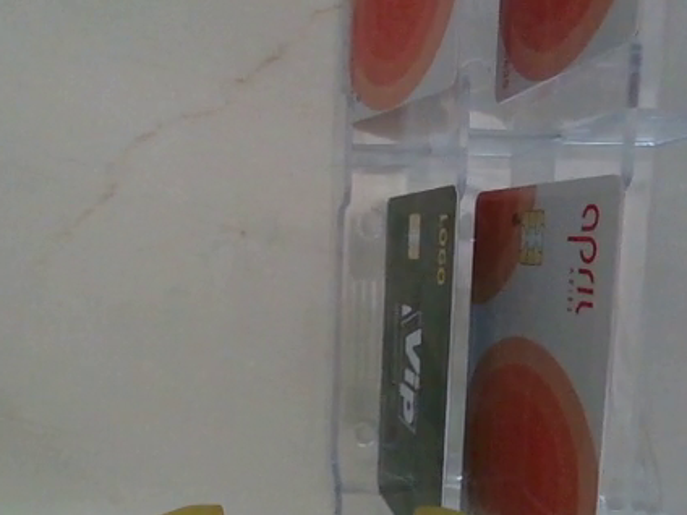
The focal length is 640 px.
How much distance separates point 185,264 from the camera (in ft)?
0.627

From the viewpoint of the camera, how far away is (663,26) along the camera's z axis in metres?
0.179

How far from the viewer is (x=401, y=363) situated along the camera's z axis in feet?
0.550

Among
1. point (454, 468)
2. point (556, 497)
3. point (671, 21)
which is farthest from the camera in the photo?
point (671, 21)

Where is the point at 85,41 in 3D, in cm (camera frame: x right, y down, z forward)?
(-7.7, -6.4, 19.1)

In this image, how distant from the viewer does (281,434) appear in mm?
191

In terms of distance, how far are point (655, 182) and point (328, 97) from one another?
9.4 cm

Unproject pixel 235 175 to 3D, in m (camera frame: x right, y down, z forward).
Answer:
(-0.032, -0.024, 0.189)

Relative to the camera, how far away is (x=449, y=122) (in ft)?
0.499

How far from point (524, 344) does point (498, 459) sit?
2.6cm

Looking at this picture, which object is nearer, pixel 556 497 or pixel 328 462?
pixel 556 497

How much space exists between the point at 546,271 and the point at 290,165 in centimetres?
8.6

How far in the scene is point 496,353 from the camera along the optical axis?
13.9cm

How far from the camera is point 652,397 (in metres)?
0.181

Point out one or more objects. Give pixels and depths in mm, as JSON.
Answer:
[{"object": "credit cards", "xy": [543, 387], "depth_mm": 127}]

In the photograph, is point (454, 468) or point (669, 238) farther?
point (669, 238)

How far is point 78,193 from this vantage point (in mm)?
193
